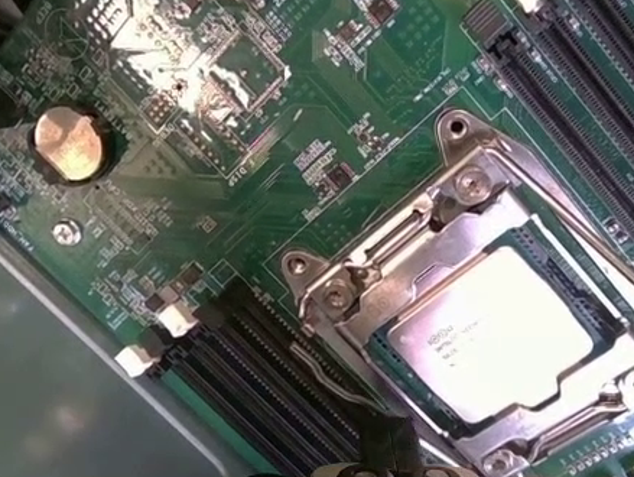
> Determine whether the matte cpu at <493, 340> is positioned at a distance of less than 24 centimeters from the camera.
Yes
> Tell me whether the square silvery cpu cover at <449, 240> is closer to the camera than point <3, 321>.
Yes
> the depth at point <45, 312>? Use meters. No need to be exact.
Approximately 0.17 meters
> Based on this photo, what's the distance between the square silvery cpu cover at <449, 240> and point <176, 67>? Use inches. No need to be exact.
Approximately 3 inches
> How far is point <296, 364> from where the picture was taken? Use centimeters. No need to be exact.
Approximately 17 centimeters
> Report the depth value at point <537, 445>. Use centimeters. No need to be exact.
Approximately 16 centimeters
